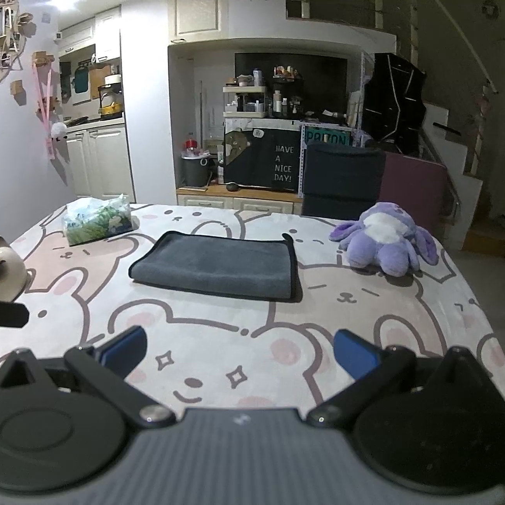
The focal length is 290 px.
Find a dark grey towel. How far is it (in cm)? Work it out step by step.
Position in the image: (200, 263)
Endpoints: (133, 263), (297, 268)
Apparent span = sqrt((297 - 133)^2 + (268 - 263)^2) = 164 px
Actual span: about 31.0 cm
Depth = focal length * actual span / apparent span = 290 * 31.0 / 164 = 54.8 cm
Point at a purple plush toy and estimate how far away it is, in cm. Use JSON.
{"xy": [383, 237], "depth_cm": 52.8}
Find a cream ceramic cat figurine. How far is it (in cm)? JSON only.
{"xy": [2, 262], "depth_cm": 43.5}
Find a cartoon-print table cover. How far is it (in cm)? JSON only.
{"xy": [215, 351], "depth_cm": 39.3}
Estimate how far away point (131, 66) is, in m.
1.822
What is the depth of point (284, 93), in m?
1.943
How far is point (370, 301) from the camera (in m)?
0.475
